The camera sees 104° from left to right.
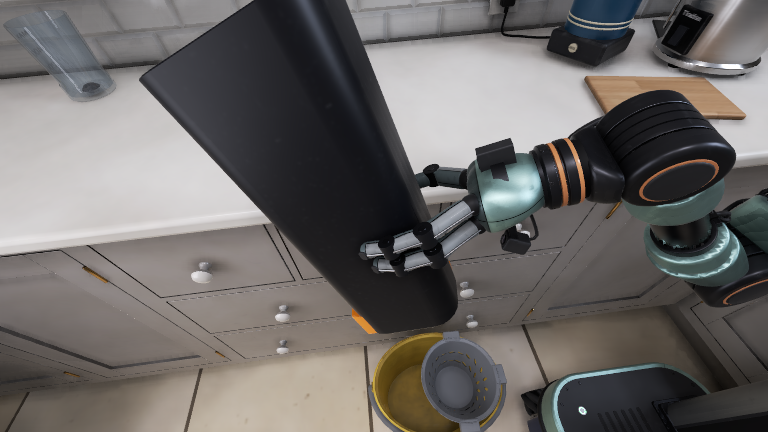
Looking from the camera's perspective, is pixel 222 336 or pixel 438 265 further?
pixel 222 336

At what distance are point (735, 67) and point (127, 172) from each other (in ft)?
4.064

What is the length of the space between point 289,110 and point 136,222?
0.419 m

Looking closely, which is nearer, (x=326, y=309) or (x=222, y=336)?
(x=326, y=309)

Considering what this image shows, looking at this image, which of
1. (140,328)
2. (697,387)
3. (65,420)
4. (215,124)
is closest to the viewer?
(215,124)

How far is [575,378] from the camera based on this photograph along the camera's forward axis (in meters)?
0.888

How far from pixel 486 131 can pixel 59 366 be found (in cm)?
134.7

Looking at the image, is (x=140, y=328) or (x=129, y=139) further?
(x=140, y=328)

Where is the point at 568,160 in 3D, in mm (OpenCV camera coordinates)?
(148, -45, 244)

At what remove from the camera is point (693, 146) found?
0.204 metres

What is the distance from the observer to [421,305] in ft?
1.124

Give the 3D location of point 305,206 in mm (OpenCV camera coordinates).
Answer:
(-68, -8, 263)

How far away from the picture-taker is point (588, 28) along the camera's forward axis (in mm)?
683

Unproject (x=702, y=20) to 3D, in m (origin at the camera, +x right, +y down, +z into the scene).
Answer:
(0.660, -0.405, 0.629)

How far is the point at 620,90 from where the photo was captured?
2.062 feet

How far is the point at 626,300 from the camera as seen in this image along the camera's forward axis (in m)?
1.048

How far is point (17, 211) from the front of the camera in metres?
0.495

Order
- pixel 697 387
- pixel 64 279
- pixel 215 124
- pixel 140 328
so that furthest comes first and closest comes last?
pixel 697 387 > pixel 140 328 > pixel 64 279 > pixel 215 124

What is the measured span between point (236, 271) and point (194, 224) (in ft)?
0.615

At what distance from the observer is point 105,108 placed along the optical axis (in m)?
0.698

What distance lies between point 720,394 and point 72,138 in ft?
4.940

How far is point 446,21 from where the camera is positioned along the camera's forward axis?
84.8 cm

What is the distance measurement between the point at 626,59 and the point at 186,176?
1009 mm
